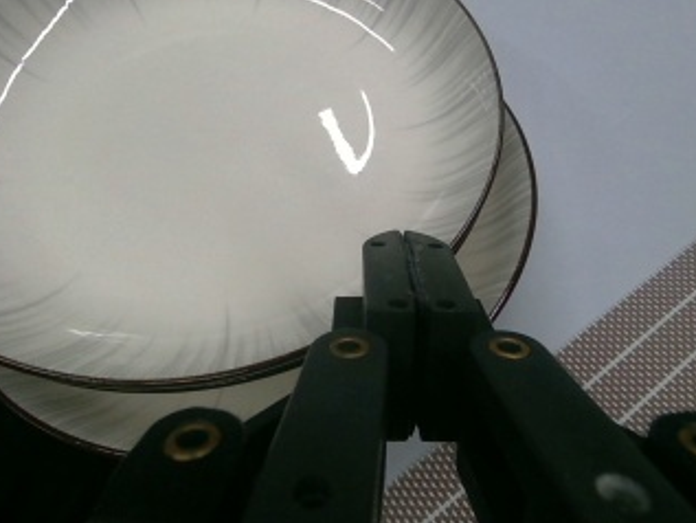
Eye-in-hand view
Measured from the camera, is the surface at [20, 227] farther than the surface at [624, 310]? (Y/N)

Y

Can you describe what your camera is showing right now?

My closed black gripper is in front of two stacked pale plates with dark rims, on a light surface with a brown and white patterned material at the lower right.

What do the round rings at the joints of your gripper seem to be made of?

Brass-coloured metal

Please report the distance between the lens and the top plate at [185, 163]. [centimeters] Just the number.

18.8

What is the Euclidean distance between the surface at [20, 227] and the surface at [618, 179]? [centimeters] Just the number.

22.4

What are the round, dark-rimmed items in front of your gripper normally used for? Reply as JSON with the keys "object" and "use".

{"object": "plate", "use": "serving and eating food"}

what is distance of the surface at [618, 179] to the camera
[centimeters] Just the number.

18.2

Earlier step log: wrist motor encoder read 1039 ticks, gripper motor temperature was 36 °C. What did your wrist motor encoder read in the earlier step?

1039 ticks

